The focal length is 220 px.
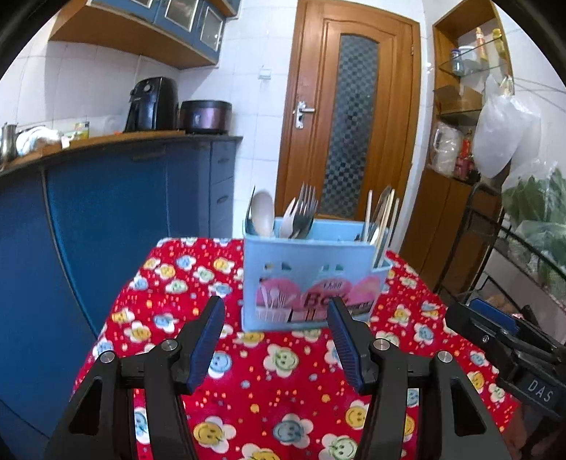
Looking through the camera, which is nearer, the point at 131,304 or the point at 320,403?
the point at 320,403

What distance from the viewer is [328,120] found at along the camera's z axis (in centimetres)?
125.7

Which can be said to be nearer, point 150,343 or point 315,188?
point 150,343

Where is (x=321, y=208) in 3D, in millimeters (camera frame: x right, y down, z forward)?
(259, -146, 1483)

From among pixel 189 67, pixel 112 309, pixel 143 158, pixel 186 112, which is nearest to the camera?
pixel 112 309

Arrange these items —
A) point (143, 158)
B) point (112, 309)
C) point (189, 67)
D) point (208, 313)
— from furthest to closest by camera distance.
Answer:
point (189, 67)
point (143, 158)
point (112, 309)
point (208, 313)

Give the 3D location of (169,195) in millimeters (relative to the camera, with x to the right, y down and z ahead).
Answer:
(-420, -134, 758)

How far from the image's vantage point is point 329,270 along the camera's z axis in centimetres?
24.0

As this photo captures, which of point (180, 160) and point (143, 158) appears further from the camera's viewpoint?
point (180, 160)

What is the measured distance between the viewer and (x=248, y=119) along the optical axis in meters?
1.327

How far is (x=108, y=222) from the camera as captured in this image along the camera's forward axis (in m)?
0.463

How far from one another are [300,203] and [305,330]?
16.0cm

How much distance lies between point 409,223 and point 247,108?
1274 millimetres

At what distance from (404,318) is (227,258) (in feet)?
1.108

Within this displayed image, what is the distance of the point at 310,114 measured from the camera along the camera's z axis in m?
1.251

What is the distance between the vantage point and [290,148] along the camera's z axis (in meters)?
1.348

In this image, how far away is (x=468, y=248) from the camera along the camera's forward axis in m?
0.658

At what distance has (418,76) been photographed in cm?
103.3

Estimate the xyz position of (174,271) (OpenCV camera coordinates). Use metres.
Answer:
(-0.196, 0.073, 0.369)

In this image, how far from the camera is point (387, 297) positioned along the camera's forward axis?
1.212 ft

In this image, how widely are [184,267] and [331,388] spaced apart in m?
0.319

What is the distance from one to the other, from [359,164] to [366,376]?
1.442 m

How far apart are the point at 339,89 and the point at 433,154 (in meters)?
0.685
